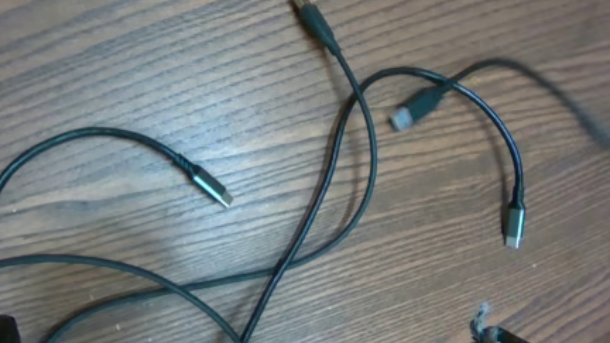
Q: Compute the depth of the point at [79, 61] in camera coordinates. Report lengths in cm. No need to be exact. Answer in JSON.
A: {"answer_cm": 26}
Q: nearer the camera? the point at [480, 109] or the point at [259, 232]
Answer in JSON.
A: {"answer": "point at [259, 232]"}
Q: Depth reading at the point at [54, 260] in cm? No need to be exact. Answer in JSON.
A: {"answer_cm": 24}
